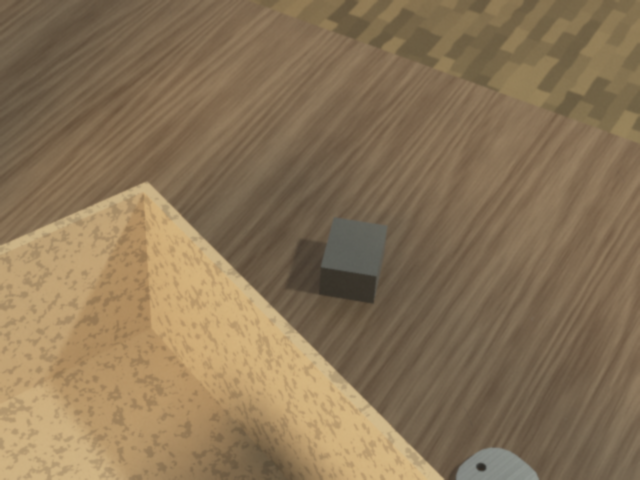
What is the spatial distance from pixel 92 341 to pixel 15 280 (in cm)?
5.6

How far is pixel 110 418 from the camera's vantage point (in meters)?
0.49

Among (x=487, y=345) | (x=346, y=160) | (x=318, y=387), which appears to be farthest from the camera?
(x=346, y=160)

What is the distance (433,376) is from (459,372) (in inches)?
0.42

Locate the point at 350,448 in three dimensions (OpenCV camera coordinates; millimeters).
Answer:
(10, 66, 422)

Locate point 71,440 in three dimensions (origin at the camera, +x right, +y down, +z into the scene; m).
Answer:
(-0.090, 0.073, 0.482)

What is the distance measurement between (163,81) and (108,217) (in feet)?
0.62

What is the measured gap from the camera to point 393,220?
0.58 metres

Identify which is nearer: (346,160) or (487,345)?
(487,345)

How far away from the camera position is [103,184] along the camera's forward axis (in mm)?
589

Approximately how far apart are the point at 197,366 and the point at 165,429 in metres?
0.03

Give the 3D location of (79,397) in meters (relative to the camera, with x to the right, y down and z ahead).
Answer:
(-0.090, 0.059, 0.497)

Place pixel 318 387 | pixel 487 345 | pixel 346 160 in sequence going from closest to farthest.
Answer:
pixel 318 387
pixel 487 345
pixel 346 160

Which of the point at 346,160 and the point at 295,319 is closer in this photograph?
the point at 295,319

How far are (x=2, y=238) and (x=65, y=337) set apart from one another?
0.09m

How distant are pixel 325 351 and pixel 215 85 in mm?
179

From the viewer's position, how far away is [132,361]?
1.676 ft

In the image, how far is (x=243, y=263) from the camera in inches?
21.93

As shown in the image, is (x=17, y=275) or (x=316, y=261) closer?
(x=17, y=275)

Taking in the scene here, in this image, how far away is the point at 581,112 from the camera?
187.2cm

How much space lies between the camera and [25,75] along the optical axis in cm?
64.4

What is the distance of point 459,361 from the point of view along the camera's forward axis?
52.3 centimetres

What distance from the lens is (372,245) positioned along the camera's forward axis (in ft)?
1.79
